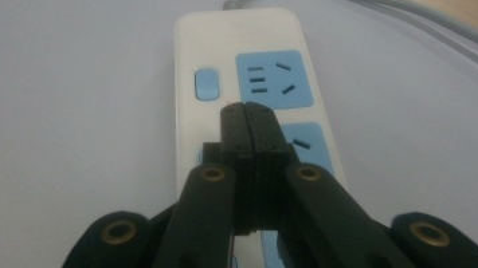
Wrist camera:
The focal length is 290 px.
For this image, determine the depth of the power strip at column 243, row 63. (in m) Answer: ~0.150 metres
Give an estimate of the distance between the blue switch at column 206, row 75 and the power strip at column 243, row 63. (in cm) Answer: ~2.0 centimetres
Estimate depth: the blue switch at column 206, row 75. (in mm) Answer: ~147 millimetres
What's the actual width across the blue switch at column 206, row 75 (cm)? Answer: ~1.1 centimetres
